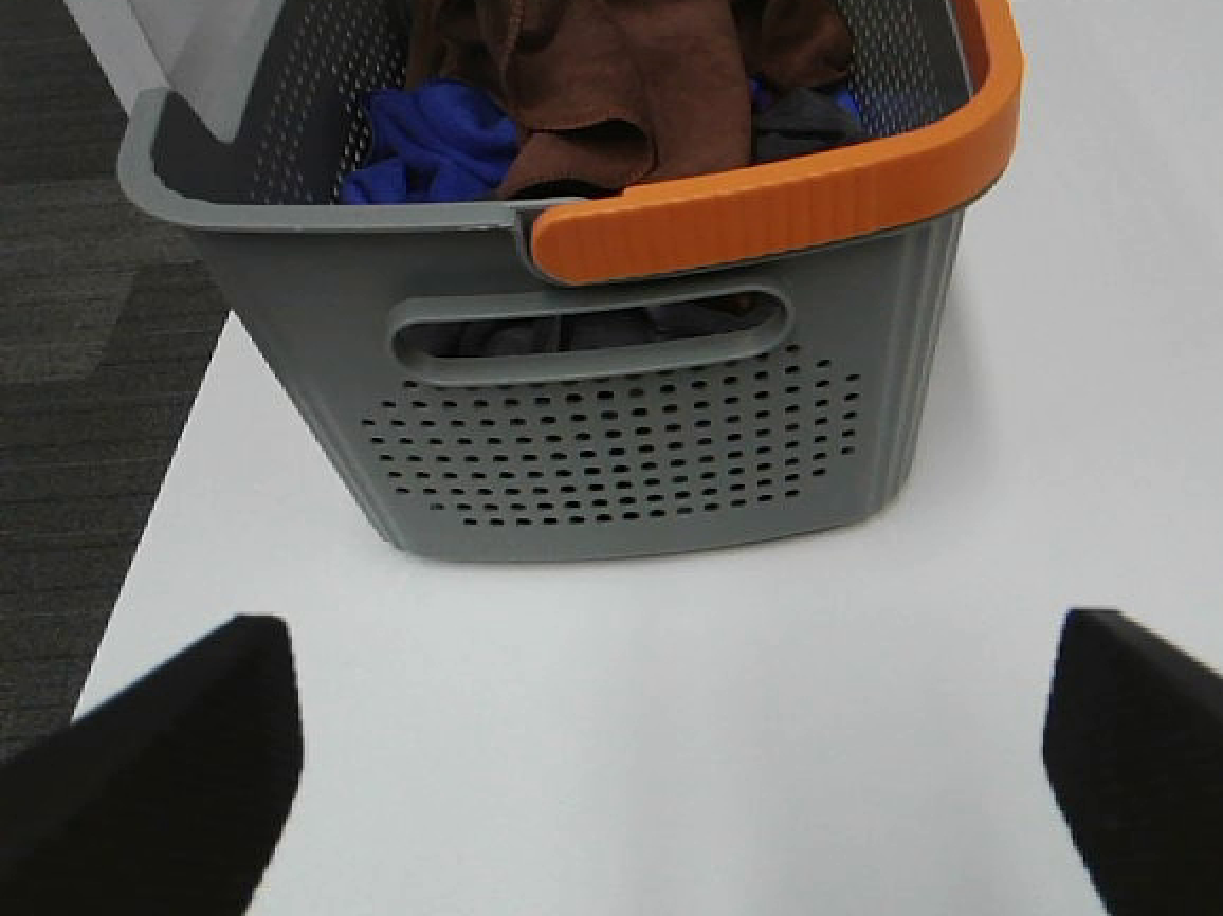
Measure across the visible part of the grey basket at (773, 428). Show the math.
Real span ≈ 28.9 cm
Edges: (132, 123), (899, 481)
Span in pixels = sqrt((899 - 132)^2 + (481 - 123)^2) = 846 px
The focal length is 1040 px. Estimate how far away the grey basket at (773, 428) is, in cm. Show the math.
Depth = focal length * real span / span in pixels = 1040 * 28.9 / 846 = 35.5 cm
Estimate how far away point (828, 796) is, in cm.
35.8
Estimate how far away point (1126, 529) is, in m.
0.418
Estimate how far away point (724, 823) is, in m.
0.355
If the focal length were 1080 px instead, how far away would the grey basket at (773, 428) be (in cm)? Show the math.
Depth = focal length * real span / span in pixels = 1080 * 28.9 / 846 = 36.9 cm
